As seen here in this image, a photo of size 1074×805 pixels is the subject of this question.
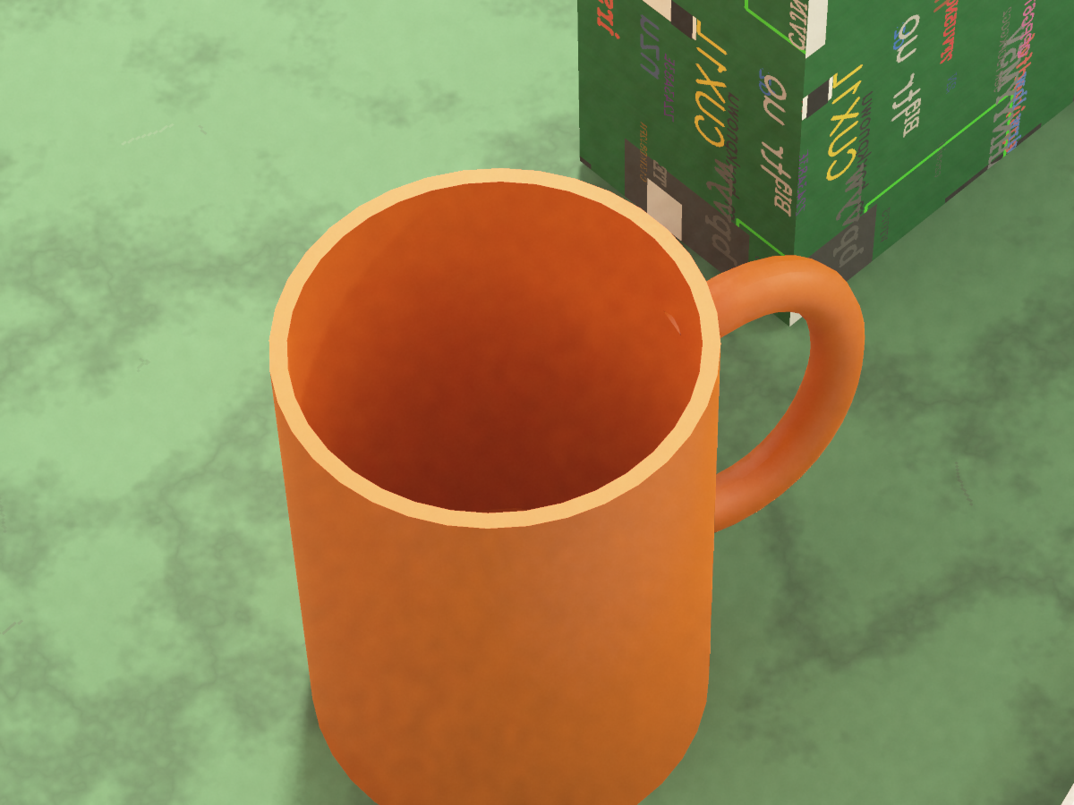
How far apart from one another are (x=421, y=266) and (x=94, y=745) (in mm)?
115

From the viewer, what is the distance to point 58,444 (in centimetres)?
73.1

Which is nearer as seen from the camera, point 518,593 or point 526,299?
point 518,593

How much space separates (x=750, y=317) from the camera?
640 millimetres

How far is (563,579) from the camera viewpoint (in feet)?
1.993

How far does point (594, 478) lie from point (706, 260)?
0.074 metres

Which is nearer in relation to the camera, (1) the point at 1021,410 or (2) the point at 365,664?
(2) the point at 365,664

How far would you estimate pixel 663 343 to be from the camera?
64.7 centimetres

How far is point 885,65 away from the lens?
0.704m

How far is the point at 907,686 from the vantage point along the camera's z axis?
2.278 ft

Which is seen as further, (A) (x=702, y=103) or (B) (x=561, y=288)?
(A) (x=702, y=103)

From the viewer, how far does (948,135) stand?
0.744 meters

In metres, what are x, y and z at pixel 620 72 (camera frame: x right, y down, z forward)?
(0.017, -0.066, 0.735)

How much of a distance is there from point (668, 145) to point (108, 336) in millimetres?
120

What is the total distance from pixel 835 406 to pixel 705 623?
0.047m

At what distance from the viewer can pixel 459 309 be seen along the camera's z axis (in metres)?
0.663

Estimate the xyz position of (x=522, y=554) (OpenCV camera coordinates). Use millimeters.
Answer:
(-2, 25, 599)
